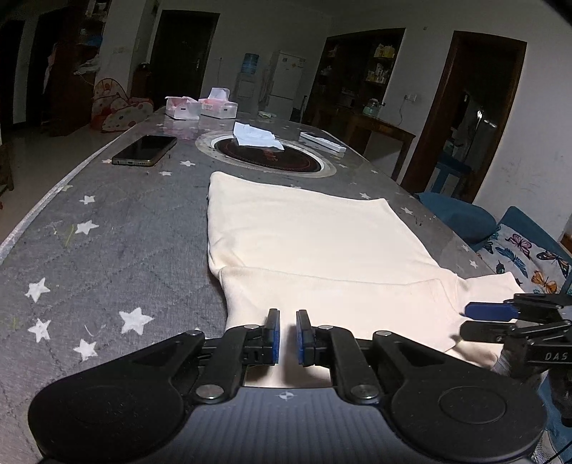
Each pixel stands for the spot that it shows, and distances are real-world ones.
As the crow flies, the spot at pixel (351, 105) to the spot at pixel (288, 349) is 413 cm.
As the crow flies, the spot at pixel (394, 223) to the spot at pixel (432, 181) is 293 cm.
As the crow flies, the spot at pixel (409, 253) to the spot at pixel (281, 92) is 455 cm.
